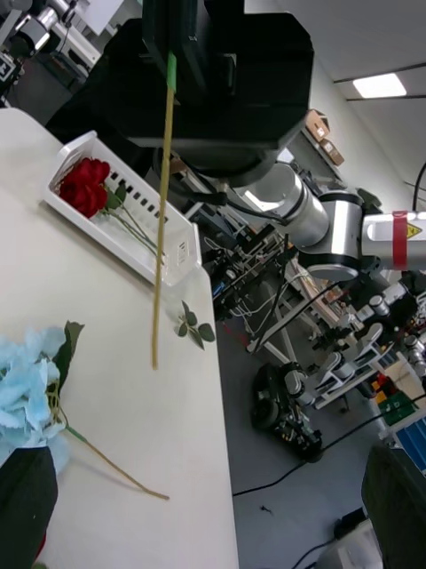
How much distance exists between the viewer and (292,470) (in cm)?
222.4

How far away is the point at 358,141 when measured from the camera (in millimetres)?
5001

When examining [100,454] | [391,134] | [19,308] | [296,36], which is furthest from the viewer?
[391,134]

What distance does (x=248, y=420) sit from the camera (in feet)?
7.438

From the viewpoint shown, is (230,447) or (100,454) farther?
(230,447)

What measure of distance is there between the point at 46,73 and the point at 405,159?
183.97 inches

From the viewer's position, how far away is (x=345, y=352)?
2394mm

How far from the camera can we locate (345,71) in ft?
15.770

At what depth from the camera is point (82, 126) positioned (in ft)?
3.436

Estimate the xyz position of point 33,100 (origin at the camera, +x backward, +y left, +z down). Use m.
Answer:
(-2.836, 1.463, -1.514)

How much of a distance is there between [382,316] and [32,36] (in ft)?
8.101

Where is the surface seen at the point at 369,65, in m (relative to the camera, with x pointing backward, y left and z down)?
(-4.383, -2.020, -2.795)

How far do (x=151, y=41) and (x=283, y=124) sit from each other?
81 mm

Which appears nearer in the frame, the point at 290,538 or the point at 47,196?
the point at 47,196

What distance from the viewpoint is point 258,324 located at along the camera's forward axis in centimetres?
345.1

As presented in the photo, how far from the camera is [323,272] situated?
20.69 inches

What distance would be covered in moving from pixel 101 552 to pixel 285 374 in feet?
8.000
